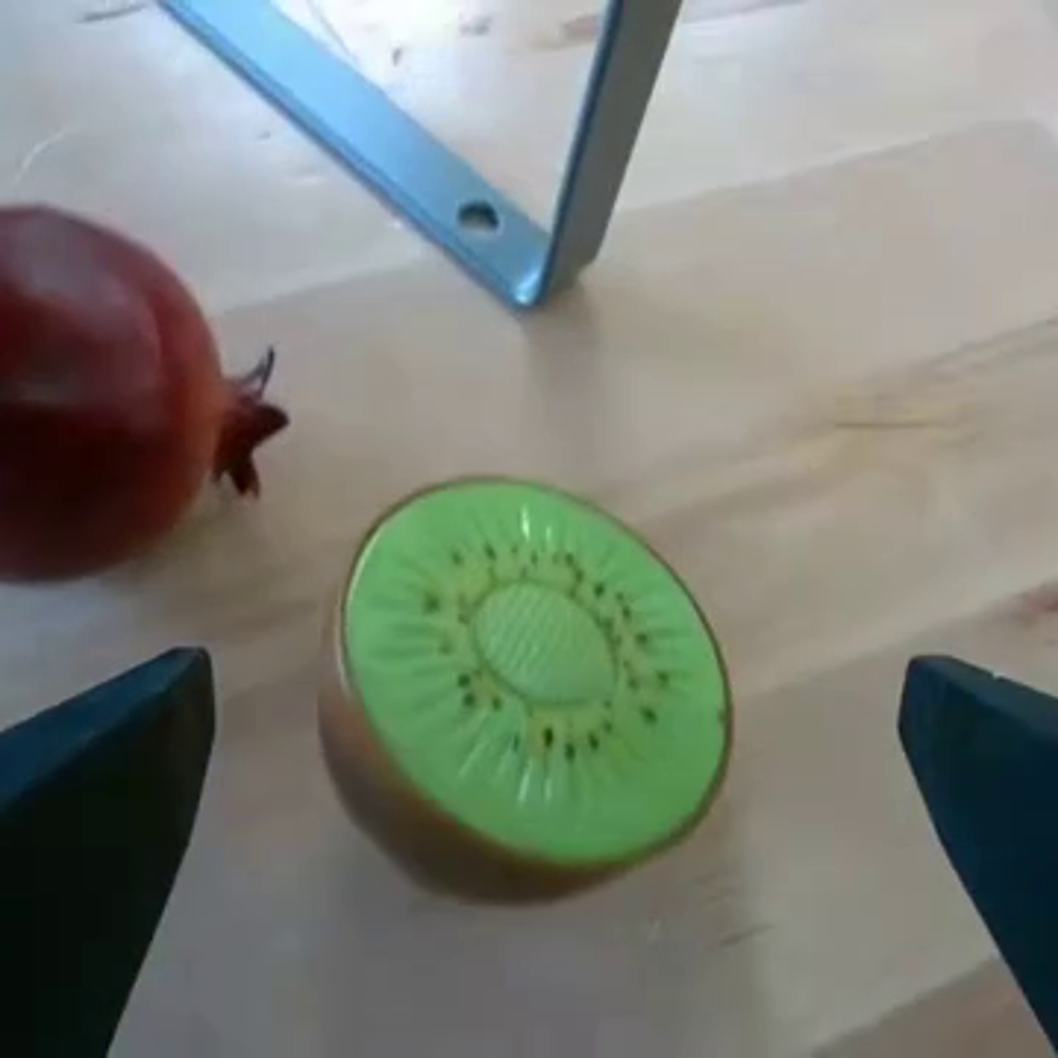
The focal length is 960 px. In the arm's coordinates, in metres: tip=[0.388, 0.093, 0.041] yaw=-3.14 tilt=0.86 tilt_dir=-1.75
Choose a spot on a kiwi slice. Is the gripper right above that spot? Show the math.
Kiwi slice: pixel (527, 703)
Where the gripper would land: (552, 702)
Gap right in the image ≈ -0.004 m
Gap up in the image ≈ -0.002 m
Image right, in the arm's axes = (cos(yaw), sin(yaw)) = (cos(-3.14), sin(-3.14)) = (-1.000, -0.002)
Image up, in the arm's axes = (-sin(yaw), cos(yaw)) = (0.002, -1.000)
Move = gap right · image right + gap up · image up = -0.004 · (-1.000, -0.002) + (-0.002) · (0.002, -1.000) = (0.004, 0.002) m
New position = tip + move = (0.388, 0.093) + (0.004, 0.002) = (0.392, 0.095) m
Distance to move = √(0.004² + 0.002²) = 0.004 m
Lined up (within 0.02 m)? 0.004 < 0.02, so yes
